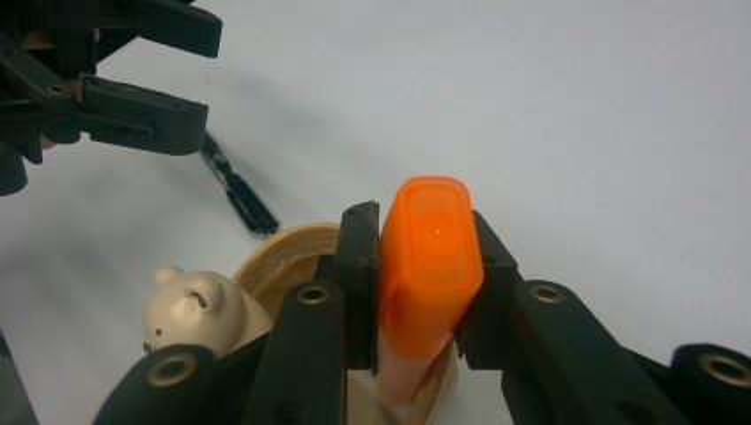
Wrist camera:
To pick up the orange-capped marker, how wide is it across, in meters? Round it. Return JSON.
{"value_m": 0.02}
Tell me the actual length of the orange-capped marker. Give it in meters. Round it. Return JSON.
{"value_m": 0.04}
The orange-capped marker at (431, 257) to the pen at (234, 190), how far, in meters? Round it. Return JSON.
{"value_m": 0.20}
Which is at less depth: the pen or the tan cup? Return JSON.
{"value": "tan cup"}
